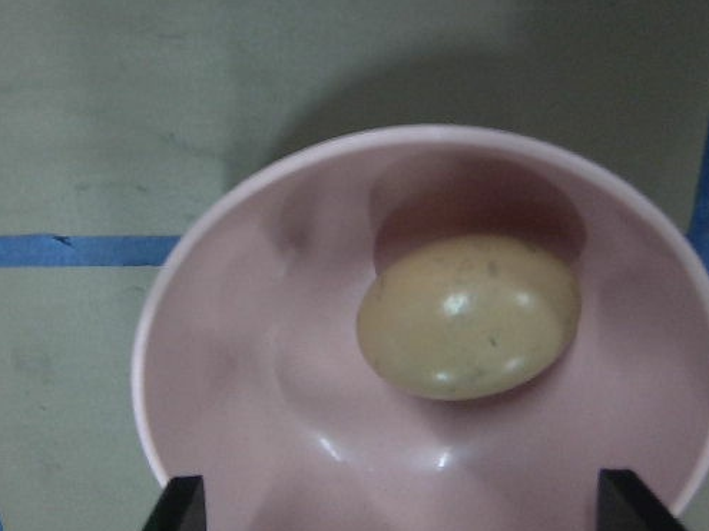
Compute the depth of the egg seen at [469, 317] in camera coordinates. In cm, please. around 16.9 centimeters
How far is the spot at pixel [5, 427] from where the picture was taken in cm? around 23.0 centimeters
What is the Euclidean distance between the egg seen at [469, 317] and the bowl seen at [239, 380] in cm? around 7.1 centimeters
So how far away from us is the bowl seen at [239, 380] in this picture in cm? around 19.5 centimeters
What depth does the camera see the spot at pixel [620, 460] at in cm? around 17.5 centimeters
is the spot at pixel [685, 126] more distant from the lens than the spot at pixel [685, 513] nope
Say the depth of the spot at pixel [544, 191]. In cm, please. around 16.3 centimeters
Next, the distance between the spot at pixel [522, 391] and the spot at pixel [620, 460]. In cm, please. around 3.5 centimeters
